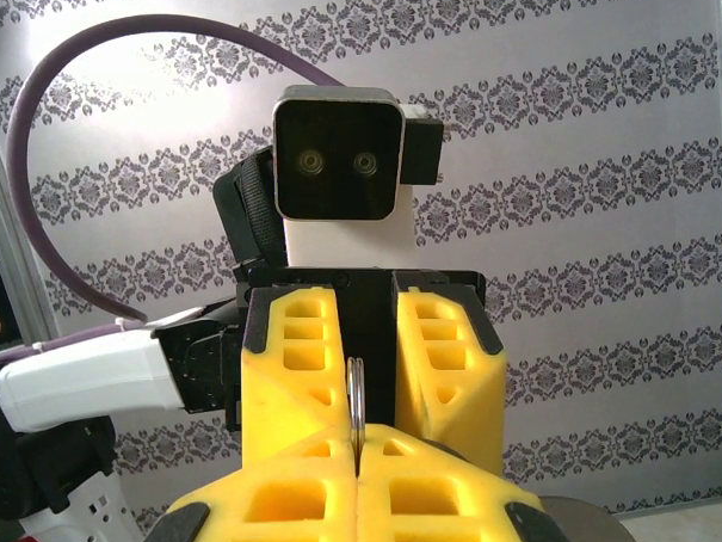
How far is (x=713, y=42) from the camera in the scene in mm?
619

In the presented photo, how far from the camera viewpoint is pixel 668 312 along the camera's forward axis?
68.7cm

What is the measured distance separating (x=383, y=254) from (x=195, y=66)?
0.569 metres

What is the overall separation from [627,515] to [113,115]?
958 millimetres

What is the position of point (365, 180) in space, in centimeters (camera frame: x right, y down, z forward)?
(0.2, -3.2, 16.8)

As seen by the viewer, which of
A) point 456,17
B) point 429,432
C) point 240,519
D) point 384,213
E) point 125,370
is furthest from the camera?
point 456,17

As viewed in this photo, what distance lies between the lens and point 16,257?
25.82 inches

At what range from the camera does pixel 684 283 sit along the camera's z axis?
679 mm

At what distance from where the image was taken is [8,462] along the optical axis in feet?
1.153

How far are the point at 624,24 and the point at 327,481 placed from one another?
0.741 meters

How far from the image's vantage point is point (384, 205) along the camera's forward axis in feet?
0.567

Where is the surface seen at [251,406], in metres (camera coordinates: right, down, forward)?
(-0.026, 0.032, 0.111)

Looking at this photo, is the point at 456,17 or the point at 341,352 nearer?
the point at 341,352

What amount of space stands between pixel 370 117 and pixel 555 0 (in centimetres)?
59.9

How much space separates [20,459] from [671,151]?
811 mm

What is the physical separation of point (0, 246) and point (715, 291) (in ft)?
3.377

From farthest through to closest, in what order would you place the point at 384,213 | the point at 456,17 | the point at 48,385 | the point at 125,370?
1. the point at 456,17
2. the point at 48,385
3. the point at 125,370
4. the point at 384,213

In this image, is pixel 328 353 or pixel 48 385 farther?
pixel 48 385

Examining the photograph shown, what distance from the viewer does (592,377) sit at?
0.706 meters

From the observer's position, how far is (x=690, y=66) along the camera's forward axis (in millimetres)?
624

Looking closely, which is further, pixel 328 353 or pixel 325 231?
pixel 325 231

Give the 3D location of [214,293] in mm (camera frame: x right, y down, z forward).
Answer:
(-215, 32, 686)

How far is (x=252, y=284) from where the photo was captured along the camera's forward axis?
0.531 ft
